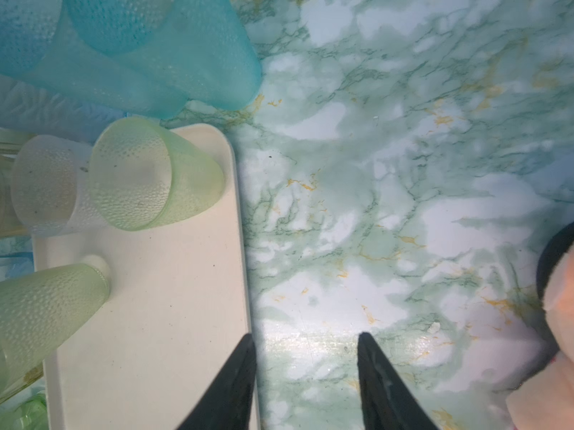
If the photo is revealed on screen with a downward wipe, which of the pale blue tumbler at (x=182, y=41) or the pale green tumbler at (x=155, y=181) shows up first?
The pale blue tumbler
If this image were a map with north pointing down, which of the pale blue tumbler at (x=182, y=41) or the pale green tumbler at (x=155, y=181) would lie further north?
The pale green tumbler
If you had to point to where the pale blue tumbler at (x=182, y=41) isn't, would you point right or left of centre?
Right
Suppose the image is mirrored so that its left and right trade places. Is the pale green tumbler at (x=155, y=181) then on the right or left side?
Right
